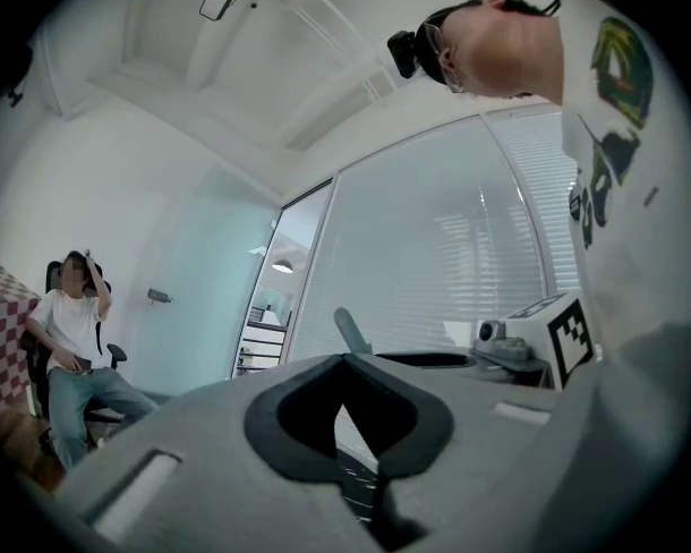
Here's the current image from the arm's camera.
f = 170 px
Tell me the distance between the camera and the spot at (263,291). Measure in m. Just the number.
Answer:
2.27
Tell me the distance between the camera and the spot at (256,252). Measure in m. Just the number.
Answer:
1.75
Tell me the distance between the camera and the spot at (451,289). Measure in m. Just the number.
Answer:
0.54
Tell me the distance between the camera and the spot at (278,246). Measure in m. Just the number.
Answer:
2.45
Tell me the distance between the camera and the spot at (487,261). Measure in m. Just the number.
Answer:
0.48
